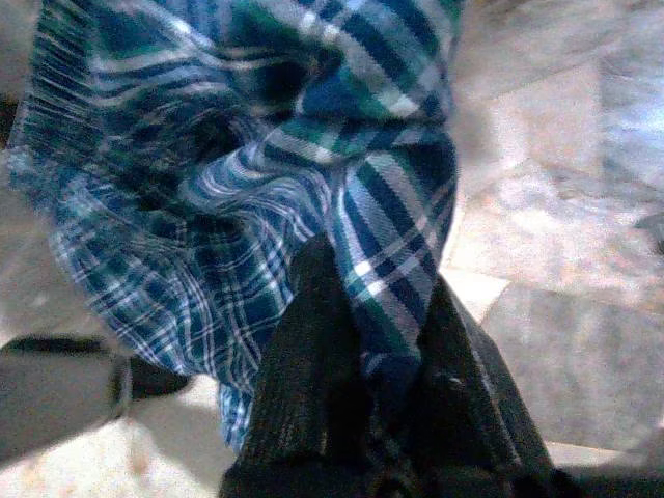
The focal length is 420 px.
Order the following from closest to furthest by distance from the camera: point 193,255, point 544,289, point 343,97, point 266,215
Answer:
point 343,97 → point 266,215 → point 193,255 → point 544,289

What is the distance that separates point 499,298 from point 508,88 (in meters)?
0.49

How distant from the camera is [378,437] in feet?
0.21

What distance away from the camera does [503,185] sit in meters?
0.91

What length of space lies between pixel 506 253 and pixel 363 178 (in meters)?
0.89

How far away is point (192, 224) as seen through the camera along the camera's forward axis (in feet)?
0.52

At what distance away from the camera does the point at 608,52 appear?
3.523 feet

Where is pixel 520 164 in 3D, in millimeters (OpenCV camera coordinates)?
(417, -176, 936)

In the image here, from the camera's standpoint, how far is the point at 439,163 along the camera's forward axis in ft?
0.21

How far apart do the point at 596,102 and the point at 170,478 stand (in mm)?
1199

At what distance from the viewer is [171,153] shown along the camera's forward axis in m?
0.15

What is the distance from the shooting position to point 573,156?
0.98 meters

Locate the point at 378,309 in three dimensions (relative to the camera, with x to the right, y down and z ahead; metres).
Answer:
(0.007, 0.010, 0.062)

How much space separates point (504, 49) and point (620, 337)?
696mm

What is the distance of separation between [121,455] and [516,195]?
0.88 metres

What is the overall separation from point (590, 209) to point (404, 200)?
1.06 m

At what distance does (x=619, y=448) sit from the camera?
830 millimetres

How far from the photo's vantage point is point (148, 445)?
658mm

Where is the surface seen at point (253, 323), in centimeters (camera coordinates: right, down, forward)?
(-2.4, 2.5, 13.1)

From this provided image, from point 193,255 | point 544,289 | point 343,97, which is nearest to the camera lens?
point 343,97

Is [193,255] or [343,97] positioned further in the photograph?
[193,255]

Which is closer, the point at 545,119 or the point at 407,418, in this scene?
the point at 407,418

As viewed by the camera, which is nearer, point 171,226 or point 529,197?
point 171,226
